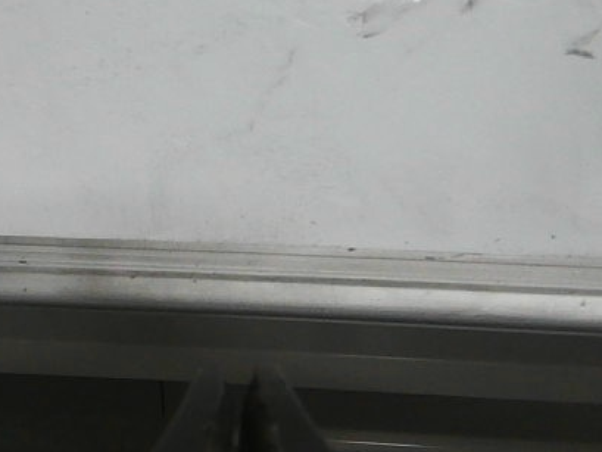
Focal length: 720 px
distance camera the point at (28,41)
21.5 cm
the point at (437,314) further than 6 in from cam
Yep
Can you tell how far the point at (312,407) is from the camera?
21.8 cm
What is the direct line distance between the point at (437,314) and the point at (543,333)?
2.8 cm
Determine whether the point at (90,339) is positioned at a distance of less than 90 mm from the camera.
Nope
